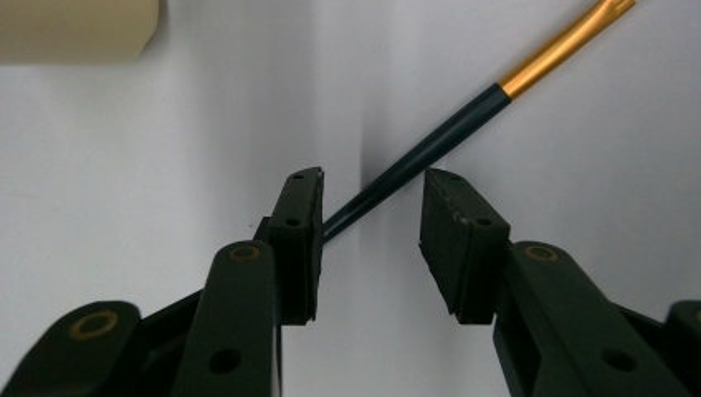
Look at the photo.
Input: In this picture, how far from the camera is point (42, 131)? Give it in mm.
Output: 146 mm
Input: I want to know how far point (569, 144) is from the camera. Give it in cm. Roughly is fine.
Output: 11 cm
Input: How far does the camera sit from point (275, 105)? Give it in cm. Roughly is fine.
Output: 12 cm
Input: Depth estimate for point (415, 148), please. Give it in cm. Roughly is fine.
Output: 11 cm
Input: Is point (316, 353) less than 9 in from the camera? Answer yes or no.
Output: yes
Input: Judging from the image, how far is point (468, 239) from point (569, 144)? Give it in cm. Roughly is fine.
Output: 6 cm
